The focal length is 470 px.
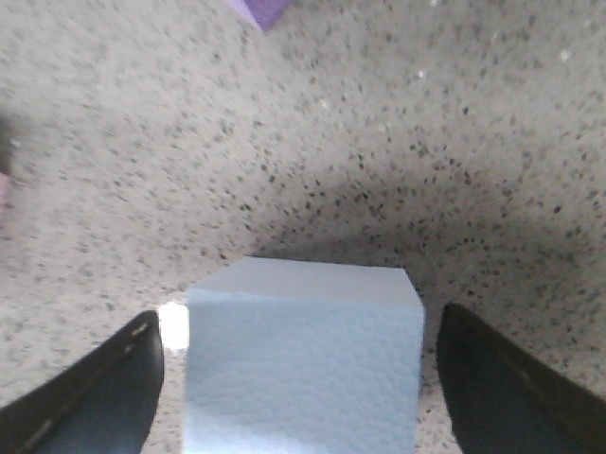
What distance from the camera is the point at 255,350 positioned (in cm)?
11.8

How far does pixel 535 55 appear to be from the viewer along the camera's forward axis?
0.16 meters

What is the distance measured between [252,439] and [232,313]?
0.03m

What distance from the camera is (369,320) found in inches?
4.47

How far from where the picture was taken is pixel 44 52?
7.35 inches

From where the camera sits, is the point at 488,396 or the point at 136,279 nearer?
the point at 488,396

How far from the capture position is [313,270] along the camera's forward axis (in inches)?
6.16

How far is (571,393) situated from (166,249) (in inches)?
5.74

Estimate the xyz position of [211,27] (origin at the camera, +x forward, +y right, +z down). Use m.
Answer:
(0.177, -0.033, -0.071)

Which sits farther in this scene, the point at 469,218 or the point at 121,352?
the point at 469,218

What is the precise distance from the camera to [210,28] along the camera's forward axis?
177mm

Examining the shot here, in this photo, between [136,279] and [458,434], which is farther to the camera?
[136,279]

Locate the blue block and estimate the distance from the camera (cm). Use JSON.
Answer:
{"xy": [303, 359], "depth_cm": 11.7}

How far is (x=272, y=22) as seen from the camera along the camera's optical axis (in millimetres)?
171

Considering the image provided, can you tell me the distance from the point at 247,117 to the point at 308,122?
23 millimetres

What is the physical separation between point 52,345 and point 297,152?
127 mm

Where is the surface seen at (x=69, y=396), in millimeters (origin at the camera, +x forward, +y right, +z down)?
(74, -36, 28)

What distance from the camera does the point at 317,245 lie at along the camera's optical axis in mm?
175
